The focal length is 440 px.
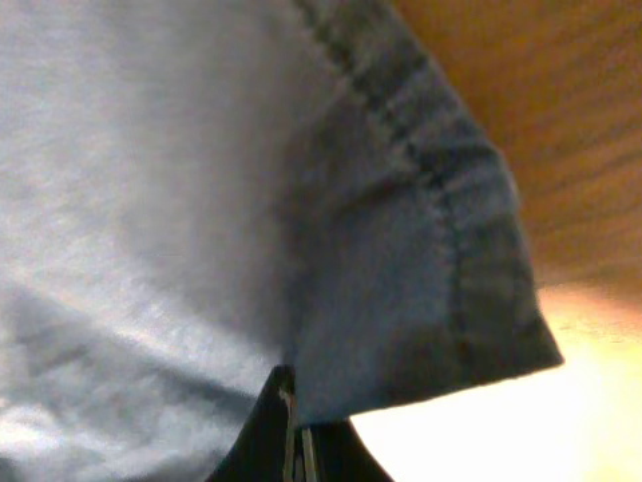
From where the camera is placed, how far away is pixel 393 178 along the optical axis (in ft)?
0.318

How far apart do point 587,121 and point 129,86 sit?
104 mm

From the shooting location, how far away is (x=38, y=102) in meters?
0.114

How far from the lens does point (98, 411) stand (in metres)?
0.148

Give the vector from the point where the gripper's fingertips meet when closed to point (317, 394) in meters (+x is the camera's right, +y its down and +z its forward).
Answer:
(0.005, -0.007, -0.016)

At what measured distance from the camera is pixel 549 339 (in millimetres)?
103

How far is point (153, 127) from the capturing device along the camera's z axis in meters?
0.109

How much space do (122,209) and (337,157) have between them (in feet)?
0.212

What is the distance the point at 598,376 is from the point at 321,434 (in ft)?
0.243

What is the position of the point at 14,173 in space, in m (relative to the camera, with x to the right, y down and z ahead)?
(-0.093, -0.021, 0.125)

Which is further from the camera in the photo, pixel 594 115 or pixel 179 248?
pixel 179 248

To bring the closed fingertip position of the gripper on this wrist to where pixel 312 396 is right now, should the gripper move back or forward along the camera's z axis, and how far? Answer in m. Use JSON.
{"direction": "back", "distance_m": 0.019}

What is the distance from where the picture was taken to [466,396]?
114 mm

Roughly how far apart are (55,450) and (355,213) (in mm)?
154

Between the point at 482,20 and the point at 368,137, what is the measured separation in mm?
31

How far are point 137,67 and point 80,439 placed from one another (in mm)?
135

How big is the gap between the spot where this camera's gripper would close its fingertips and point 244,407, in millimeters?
39

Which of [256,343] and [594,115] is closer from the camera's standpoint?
[594,115]

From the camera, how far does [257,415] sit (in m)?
0.069

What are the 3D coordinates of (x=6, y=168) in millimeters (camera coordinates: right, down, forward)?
(-96, -22, 125)

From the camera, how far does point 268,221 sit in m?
0.109

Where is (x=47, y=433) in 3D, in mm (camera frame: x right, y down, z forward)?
(-105, 74, 159)

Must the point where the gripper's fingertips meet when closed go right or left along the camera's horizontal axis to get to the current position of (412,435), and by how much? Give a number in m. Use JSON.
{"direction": "right", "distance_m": 0.032}

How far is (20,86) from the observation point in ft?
0.371

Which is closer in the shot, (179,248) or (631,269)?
(631,269)
